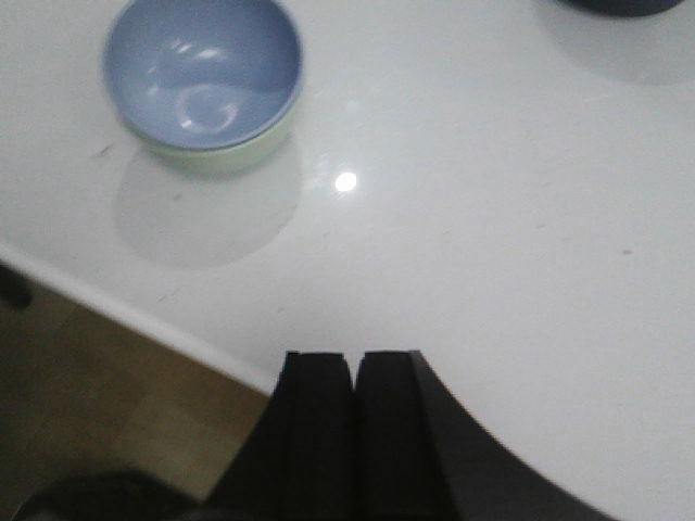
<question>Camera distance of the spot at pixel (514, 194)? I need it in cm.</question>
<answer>41.1cm</answer>
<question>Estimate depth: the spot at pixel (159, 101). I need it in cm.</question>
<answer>41.8cm</answer>
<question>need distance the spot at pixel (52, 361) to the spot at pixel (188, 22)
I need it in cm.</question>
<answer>97.9cm</answer>
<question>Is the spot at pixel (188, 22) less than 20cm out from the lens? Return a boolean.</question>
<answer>false</answer>
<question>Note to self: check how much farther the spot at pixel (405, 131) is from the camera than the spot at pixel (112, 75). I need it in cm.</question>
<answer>6.9cm</answer>
